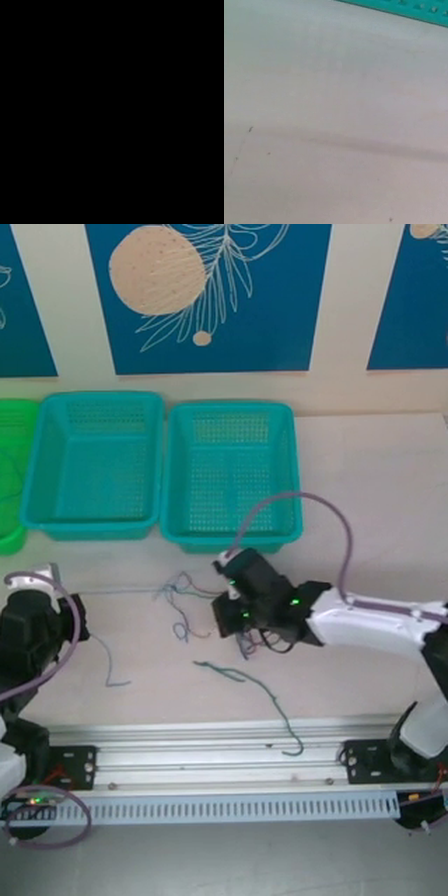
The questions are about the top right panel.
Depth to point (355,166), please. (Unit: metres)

About 0.22 metres

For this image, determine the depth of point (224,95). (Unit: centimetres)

About 23 centimetres

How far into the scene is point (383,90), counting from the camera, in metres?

About 0.25 metres

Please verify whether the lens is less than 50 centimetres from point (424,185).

Yes

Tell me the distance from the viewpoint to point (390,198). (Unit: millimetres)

About 214 millimetres

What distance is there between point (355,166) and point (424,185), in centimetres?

About 4 centimetres

